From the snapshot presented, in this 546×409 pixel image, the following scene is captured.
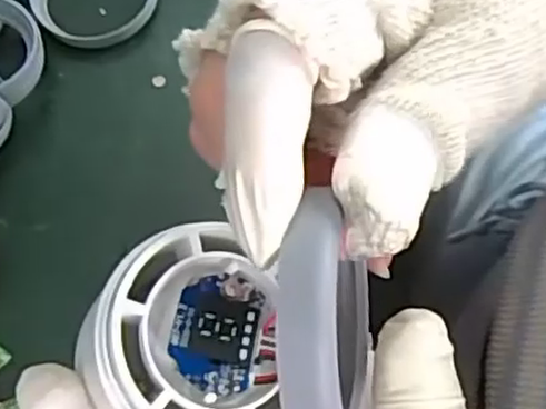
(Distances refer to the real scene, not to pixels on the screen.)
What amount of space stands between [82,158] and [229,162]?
19.0cm

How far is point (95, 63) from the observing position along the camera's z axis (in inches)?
13.88

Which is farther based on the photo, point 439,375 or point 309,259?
point 439,375

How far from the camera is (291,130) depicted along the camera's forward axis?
6.24 inches

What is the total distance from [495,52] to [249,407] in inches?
3.99

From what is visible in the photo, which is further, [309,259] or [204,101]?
[204,101]

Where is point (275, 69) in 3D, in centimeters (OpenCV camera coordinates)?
(0.0, -2.8, 15.8)

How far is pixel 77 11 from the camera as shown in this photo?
36.1cm

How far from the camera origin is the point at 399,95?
0.557 ft

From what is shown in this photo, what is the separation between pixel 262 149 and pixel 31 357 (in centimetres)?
19.4

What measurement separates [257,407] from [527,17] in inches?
4.42

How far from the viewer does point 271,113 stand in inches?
6.18

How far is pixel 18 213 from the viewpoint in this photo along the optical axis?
327 millimetres

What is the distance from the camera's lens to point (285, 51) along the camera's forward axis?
0.16 m

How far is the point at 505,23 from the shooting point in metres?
0.17

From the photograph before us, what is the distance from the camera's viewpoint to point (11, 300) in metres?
0.32

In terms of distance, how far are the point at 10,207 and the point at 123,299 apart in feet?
0.54

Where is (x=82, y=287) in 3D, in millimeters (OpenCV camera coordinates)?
(-79, 34, 319)

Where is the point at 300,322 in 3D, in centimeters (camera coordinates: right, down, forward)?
(0.6, 2.4, 16.1)
